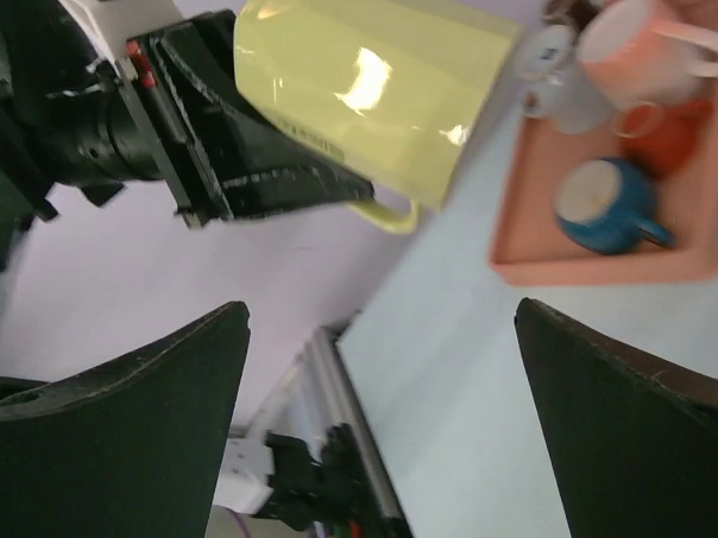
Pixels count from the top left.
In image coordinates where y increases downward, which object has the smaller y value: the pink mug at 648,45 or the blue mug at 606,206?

The pink mug.

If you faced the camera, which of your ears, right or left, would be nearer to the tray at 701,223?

Left.

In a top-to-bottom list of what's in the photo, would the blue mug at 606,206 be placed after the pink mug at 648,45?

Yes.

